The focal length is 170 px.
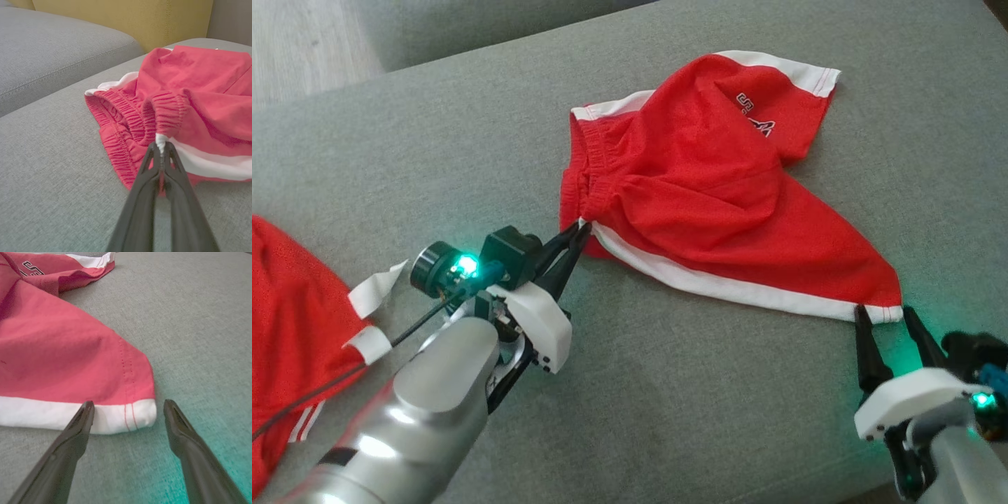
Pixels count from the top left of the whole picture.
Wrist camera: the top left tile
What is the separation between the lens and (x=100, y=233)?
4.58 inches

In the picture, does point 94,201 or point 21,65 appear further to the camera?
point 21,65

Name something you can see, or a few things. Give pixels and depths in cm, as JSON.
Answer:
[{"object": "yellow backrest", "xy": [129, 21], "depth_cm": 64.4}]

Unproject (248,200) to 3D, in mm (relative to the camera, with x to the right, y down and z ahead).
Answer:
(96, 59, 116)

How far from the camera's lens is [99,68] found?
1.682ft

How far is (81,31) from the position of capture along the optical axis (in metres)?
0.573

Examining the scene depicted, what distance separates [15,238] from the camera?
0.124m

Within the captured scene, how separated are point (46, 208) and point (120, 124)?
87 millimetres

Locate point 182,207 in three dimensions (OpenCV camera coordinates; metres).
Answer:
(0.021, 0.031, 0.061)

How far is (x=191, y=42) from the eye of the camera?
1.443 feet

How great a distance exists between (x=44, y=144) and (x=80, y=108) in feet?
0.213

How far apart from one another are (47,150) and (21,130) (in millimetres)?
59

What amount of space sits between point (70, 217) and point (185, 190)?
0.318 feet

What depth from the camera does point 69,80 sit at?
46.4cm

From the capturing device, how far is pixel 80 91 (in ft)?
0.897

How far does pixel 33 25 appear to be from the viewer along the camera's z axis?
24.51 inches

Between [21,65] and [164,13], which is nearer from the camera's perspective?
[21,65]

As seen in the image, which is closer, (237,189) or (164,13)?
(237,189)
